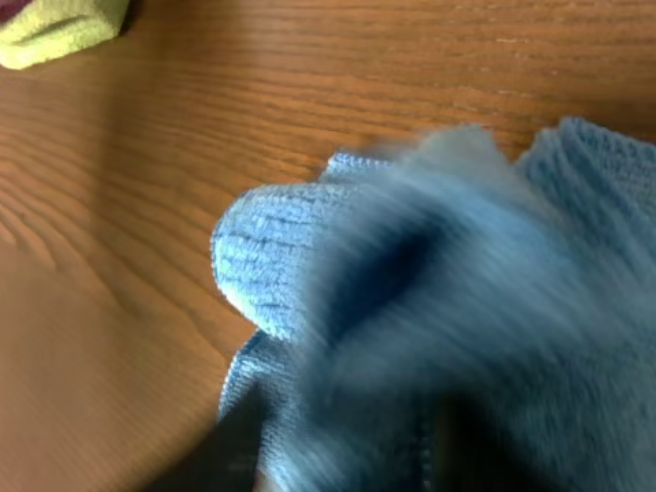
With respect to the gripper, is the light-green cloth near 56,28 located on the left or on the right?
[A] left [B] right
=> A
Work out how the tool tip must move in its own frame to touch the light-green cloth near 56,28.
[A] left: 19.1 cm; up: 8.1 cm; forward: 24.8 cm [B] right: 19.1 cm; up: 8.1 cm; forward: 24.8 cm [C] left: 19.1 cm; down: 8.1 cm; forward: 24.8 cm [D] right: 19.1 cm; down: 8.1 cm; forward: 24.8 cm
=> A
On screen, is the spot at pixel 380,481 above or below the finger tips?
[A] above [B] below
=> B
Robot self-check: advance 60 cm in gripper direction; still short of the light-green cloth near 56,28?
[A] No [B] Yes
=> A
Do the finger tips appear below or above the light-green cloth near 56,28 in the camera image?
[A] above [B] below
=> B
